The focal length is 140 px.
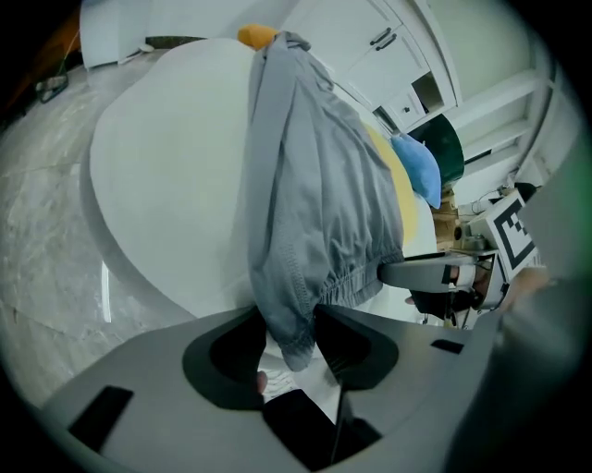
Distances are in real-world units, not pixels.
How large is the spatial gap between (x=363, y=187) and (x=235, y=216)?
13.6 cm

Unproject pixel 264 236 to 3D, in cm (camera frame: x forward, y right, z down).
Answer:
(10.5, -2.4, -0.1)

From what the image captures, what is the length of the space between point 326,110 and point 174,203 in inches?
7.83

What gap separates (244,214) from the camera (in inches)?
3.72

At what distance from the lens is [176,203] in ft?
0.24

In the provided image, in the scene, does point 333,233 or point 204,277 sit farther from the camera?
point 333,233

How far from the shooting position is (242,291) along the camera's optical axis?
9.0 centimetres

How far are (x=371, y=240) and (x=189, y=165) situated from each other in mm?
178

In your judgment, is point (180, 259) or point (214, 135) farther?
point (214, 135)

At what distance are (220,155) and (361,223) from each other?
14.3cm

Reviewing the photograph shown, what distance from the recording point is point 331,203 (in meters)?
0.13

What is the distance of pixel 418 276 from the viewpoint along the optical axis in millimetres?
114

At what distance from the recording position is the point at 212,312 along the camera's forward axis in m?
0.08

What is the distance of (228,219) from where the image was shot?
0.304ft

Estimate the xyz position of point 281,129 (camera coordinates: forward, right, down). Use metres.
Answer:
(0.116, -0.013, -0.106)

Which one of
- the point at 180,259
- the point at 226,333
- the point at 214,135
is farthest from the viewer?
the point at 214,135

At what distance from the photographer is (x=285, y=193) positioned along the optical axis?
0.11m
